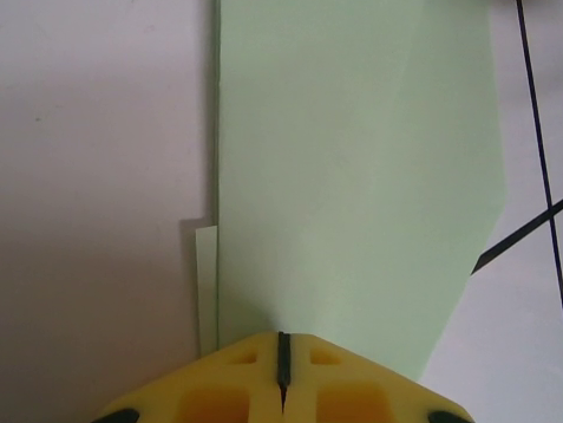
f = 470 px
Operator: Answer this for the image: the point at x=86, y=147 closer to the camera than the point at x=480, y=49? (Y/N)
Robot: Y
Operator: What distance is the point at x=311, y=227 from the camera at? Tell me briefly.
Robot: Somewhere near 4.1in.
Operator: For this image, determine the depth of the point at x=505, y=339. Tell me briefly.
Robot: Somewhere near 6.2in.
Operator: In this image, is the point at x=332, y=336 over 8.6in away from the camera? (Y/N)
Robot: N
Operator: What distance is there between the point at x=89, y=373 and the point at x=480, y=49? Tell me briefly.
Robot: 5.5in or so.
